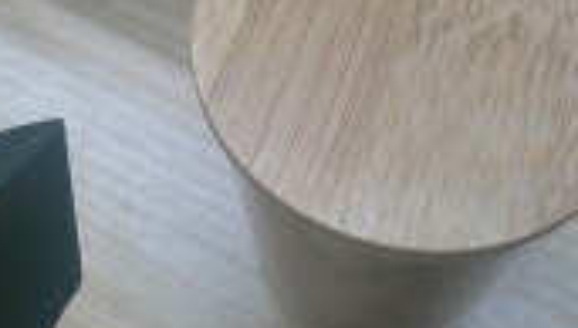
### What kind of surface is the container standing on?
a pale wood-grain surface

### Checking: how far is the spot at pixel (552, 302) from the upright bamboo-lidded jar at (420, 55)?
It's about 92 mm.

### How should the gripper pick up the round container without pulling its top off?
Grip it around the body below the lid and keep it upright while lifting.

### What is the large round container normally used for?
storing food or small items

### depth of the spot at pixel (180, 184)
Estimated at 179 mm.

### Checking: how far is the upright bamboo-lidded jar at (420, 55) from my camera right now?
Roughly 96 mm.

